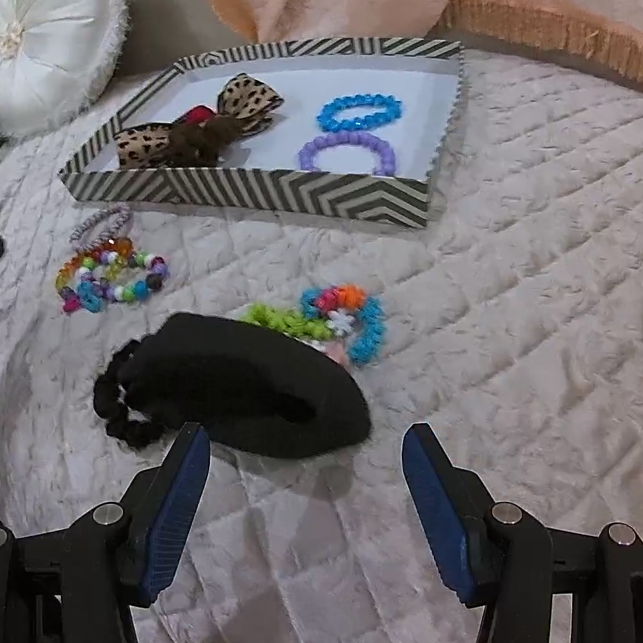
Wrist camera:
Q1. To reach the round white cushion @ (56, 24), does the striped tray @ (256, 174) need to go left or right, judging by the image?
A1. left

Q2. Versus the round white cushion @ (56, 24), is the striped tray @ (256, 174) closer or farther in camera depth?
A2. closer

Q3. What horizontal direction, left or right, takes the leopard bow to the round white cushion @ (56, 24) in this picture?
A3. left

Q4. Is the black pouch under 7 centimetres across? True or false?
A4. True

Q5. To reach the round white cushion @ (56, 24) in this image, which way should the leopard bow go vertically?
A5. up

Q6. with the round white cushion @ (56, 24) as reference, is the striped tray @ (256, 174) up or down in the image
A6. down

